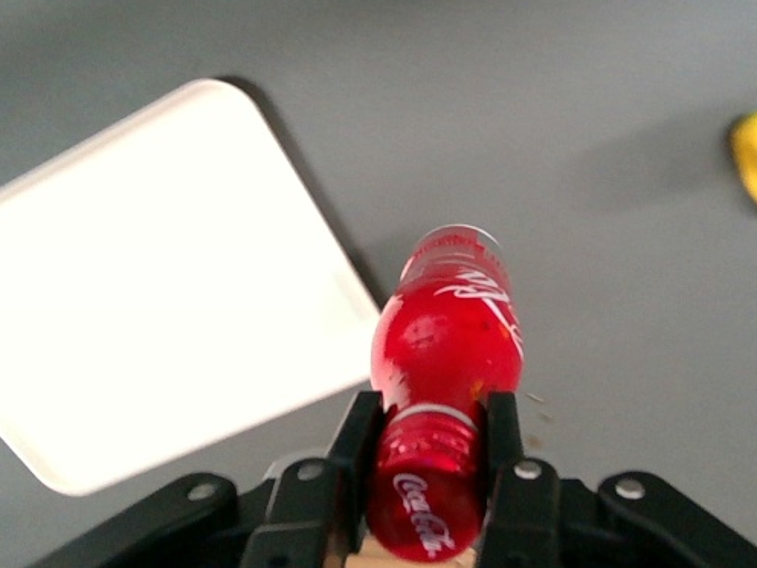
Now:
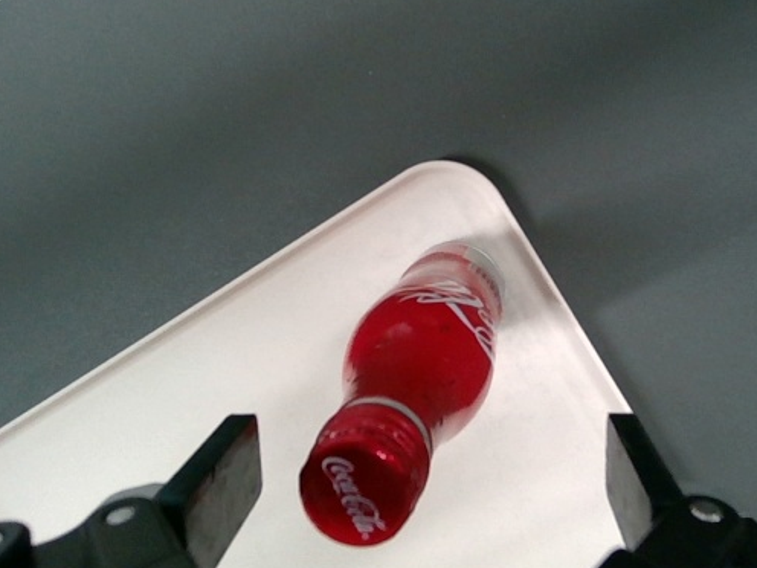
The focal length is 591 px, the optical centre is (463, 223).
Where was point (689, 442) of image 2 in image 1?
[389, 285]
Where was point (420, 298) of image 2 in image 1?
moved
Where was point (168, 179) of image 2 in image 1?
[19, 74]
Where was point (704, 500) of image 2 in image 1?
on the gripper
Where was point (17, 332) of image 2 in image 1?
out of view
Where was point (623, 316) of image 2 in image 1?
[346, 199]
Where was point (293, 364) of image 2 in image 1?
[121, 214]
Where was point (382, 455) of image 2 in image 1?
moved
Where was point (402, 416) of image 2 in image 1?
moved
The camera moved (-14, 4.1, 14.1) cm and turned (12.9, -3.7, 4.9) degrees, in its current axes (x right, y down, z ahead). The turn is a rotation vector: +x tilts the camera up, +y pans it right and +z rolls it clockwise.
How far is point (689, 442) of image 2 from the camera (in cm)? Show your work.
Same point in image 1: (389, 285)
Lens distortion: small
Without the rotation = (389, 285) rotated by (-12.9, 3.7, -4.9) degrees = (436, 429)
Shift in x = 436 − 689 = -253 px
Pixels from centre = 436 − 463 = -27 px
Depth = (focal length × move right − pixels from centre × move ahead) / shift = (591 × (-14) − (-27) × 14.1) / (-253) = (-8274 − (-380.7)) / (-253) = -7893.3 / (-253) = 31.2 cm
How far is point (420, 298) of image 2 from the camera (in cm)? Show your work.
Same point in image 1: it moved, so can't triangulate
Depth ≈ 20.1 cm
